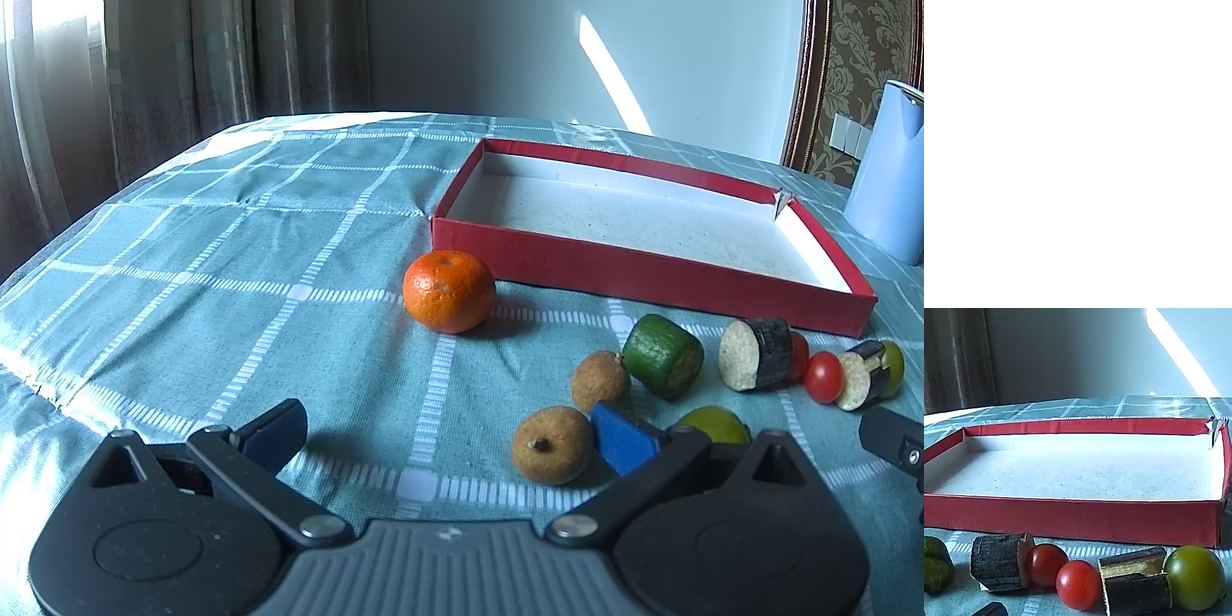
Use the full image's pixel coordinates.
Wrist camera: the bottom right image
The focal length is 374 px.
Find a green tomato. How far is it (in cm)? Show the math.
Pixel: (1195, 577)
Opposite edges: (1185, 546), (1206, 610)
Apparent size = sqrt((1206 - 1185)**2 + (610 - 546)**2) = 67 px
Actual size ~ 3.5 cm
Depth = focal length * actual size / apparent size = 374 * 3.5 / 67 = 19.5 cm
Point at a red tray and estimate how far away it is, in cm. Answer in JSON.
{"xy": [1054, 516], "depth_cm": 25.0}
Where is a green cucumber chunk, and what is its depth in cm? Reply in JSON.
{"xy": [929, 564], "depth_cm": 21.1}
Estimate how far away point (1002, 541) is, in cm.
20.9
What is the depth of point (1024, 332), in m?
1.199
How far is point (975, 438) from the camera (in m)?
0.439
